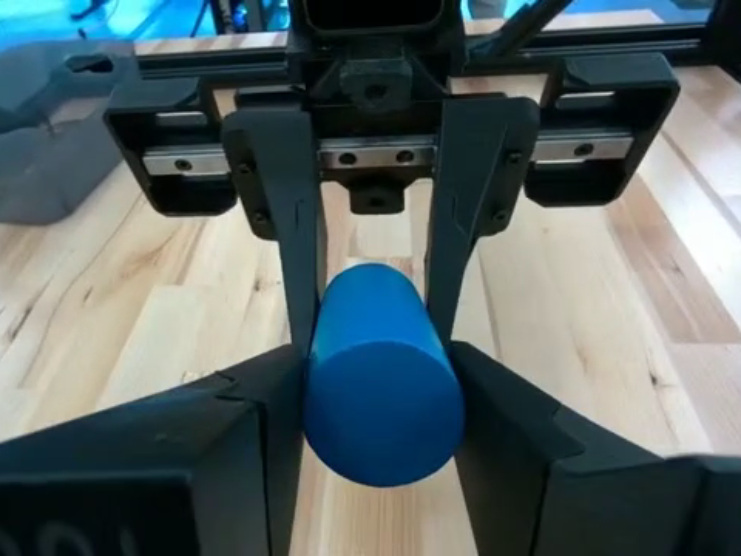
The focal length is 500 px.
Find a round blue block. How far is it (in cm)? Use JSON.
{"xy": [385, 411], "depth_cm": 8.9}
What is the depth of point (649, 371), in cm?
26.3
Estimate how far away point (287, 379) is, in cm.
8.6
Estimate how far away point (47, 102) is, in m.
0.543
